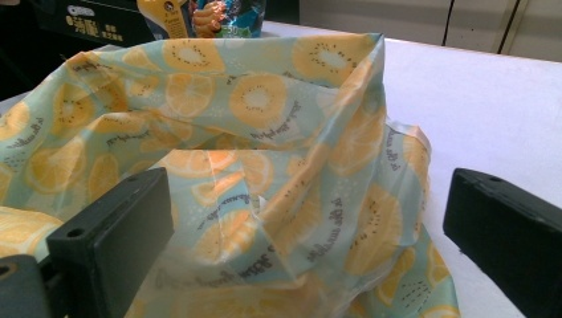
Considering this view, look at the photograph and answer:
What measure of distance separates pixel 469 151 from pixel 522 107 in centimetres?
9.5

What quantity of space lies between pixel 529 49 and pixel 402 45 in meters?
1.156

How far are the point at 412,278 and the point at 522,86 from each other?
29.9 cm

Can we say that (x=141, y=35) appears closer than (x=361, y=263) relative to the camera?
No

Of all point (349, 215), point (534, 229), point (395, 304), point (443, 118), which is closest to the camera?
point (534, 229)

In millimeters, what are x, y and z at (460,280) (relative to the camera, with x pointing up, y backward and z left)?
(-74, -173, -109)

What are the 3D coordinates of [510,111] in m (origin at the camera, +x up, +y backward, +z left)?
(0.046, -0.284, -0.229)

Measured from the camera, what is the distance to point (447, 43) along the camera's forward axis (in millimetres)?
1350

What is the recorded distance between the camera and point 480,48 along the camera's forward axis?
1.281 meters

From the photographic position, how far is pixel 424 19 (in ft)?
4.415

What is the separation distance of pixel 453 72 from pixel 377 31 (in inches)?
52.55

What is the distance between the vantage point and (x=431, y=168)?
0.796ft

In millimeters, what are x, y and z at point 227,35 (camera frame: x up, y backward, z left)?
(178, -413, 76)

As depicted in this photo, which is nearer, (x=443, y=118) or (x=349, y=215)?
(x=349, y=215)

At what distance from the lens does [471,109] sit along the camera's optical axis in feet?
0.975

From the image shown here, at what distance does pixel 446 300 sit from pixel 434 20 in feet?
5.013

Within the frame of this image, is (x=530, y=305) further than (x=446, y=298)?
No

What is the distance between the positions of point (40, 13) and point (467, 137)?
578mm

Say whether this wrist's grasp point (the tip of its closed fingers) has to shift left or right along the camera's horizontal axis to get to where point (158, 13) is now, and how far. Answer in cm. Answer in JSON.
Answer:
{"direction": "left", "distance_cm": 14.9}

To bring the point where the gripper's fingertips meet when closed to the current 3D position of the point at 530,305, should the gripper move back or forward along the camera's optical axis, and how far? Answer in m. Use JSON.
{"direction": "back", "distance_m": 0.048}

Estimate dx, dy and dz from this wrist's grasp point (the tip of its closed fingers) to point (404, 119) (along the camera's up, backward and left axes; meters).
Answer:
(0.047, -0.186, -0.120)

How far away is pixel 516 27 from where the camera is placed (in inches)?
45.99

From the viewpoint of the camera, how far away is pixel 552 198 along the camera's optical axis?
0.676ft

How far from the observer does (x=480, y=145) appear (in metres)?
0.256

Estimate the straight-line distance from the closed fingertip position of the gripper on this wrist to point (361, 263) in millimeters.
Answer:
44

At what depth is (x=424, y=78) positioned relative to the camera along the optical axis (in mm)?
358

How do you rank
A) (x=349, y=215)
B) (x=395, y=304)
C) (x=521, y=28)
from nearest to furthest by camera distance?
1. (x=349, y=215)
2. (x=395, y=304)
3. (x=521, y=28)
